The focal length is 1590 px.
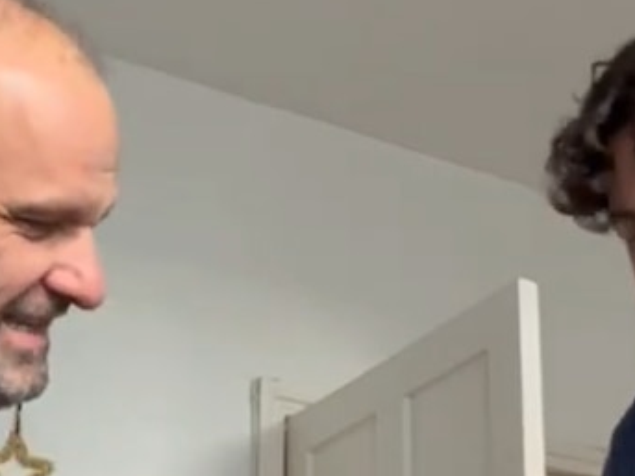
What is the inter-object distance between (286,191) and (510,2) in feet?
1.93

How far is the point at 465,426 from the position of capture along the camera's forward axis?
2.35 meters

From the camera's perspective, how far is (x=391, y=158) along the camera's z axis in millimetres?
3231

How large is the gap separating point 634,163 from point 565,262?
1.88m

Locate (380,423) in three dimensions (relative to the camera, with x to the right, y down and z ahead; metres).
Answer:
(0.10, 0.30, 2.59)

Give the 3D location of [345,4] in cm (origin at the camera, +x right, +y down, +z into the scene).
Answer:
(5, -40, 279)

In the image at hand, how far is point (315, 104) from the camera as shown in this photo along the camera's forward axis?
10.2ft

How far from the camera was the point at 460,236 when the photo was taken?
3.25m

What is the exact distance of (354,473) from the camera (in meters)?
2.63

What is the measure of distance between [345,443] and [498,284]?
0.69 meters

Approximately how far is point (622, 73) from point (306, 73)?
4.95 ft

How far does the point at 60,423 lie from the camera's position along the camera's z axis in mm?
2665

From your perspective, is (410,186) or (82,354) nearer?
(82,354)

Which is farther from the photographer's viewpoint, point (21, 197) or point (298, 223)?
point (298, 223)

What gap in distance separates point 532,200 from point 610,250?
0.22 meters

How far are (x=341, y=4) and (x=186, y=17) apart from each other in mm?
278

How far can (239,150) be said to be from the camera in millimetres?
3048

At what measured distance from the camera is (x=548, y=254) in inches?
132

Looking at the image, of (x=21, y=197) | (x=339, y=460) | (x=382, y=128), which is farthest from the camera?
(x=382, y=128)

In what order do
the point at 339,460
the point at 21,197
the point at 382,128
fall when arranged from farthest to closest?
1. the point at 382,128
2. the point at 339,460
3. the point at 21,197

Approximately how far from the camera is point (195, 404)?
111 inches

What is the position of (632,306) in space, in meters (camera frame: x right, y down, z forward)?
(0.68, 0.15, 3.42)
